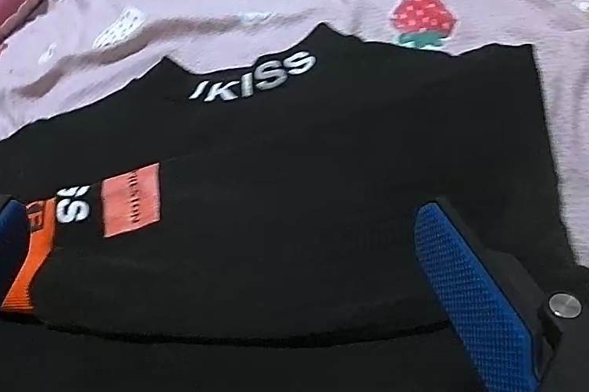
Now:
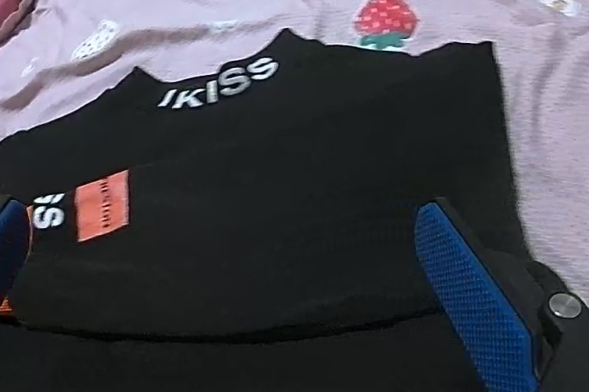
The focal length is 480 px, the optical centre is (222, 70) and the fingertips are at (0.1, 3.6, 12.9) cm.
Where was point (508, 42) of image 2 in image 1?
[546, 46]
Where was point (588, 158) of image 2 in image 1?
out of view
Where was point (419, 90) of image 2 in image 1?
[458, 89]
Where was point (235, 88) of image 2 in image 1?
[271, 82]
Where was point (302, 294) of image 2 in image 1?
[348, 295]
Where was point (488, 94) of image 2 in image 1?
[530, 98]
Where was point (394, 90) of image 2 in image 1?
[433, 88]
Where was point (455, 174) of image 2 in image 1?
[496, 176]
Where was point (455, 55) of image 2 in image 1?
[496, 57]
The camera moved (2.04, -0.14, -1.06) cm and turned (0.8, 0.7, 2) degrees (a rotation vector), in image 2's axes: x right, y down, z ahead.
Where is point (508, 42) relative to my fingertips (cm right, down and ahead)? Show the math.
Same point in image 1: (546, 46)
Lens distortion: too large to triangulate
Depth ≈ 28.1 cm
Right of the camera ≈ 19.2 cm
Down from the camera ≈ -1.8 cm
From the fingertips = (right, down, depth) − fingertips = (19.2, -1.8, 28.1) − (0.1, 3.6, 12.9) = (19.1, -5.4, 15.2) cm
Would the fingertips close on that exact spot? no
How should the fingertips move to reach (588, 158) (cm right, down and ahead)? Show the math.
Same point in image 1: out of view, so can't triangulate
Depth ≈ 19.5 cm
Right of the camera ≈ 19.3 cm
Down from the camera ≈ 4.6 cm
From the fingertips = (right, down, depth) − fingertips = (19.3, 4.6, 19.5) − (0.1, 3.6, 12.9) = (19.2, 1.0, 6.6) cm
Would the fingertips close on that exact spot? no
